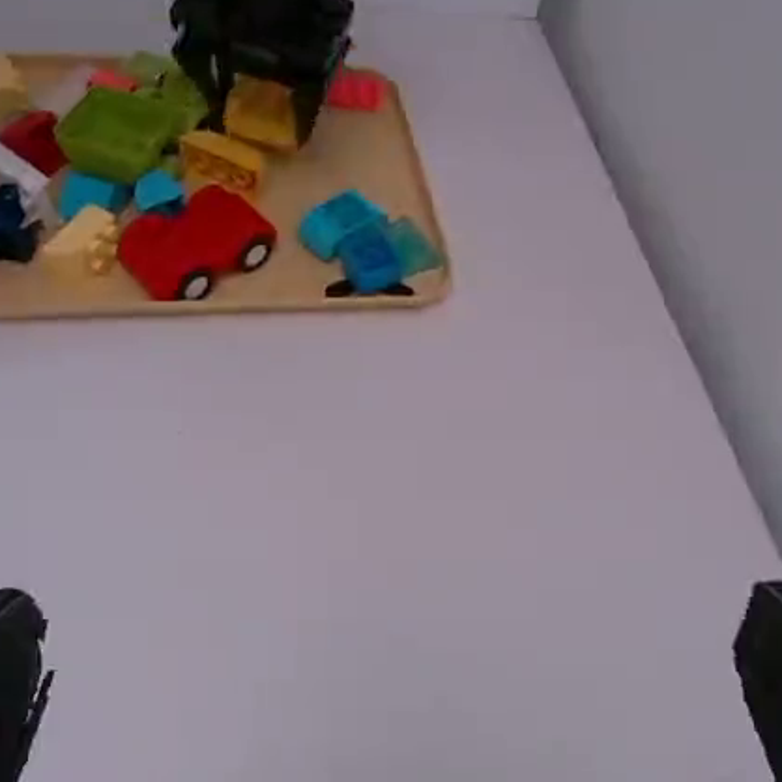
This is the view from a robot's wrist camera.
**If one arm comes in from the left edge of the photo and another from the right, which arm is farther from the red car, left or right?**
right

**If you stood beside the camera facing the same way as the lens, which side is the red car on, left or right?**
left

